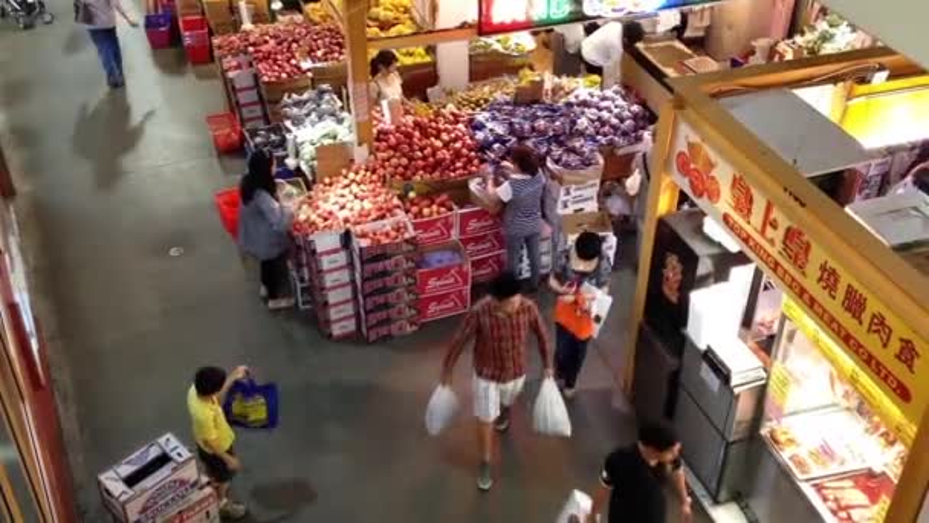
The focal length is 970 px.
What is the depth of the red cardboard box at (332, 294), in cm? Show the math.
Edge pixels: (315, 299), (353, 291)
Actual size ~ 32.2 cm
Size in pixels = sqrt((353 - 315)**2 + (299 - 291)**2) = 39 px
Distance from the camera = focal length * actual size / size in pixels = 970 * 32.2 / 39 = 800.9 cm
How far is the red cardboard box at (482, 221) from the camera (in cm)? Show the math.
Edge pixels: (458, 226), (500, 219)
Actual size ~ 36.1 cm
Size in pixels = sqrt((500 - 458)**2 + (226 - 219)**2) = 43 px
Distance from the camera = focal length * actual size / size in pixels = 970 * 36.1 / 43 = 814.3 cm
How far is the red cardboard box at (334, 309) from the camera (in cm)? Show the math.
Edge pixels: (318, 316), (356, 308)
Actual size ~ 32.2 cm
Size in pixels = sqrt((356 - 318)**2 + (316 - 308)**2) = 39 px
Distance from the camera = focal length * actual size / size in pixels = 970 * 32.2 / 39 = 800.9 cm
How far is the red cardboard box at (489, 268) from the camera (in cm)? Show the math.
Edge pixels: (471, 272), (505, 262)
Actual size ~ 32.6 cm
Size in pixels = sqrt((505 - 471)**2 + (272 - 262)**2) = 35 px
Distance from the camera = focal length * actual size / size in pixels = 970 * 32.6 / 35 = 903.5 cm
